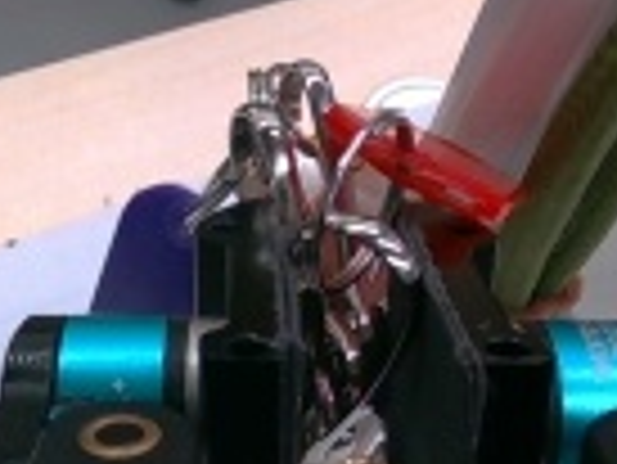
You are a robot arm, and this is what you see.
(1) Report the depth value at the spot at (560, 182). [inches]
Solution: Approx. 4.8 inches
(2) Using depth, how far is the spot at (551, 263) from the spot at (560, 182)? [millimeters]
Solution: Approx. 23 millimeters
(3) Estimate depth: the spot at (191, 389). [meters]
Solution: Approx. 0.082 meters
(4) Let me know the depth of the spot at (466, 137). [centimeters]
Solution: Approx. 12.5 centimeters
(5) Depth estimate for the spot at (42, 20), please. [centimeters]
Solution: Approx. 121.2 centimeters
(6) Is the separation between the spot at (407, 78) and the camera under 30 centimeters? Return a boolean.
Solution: False
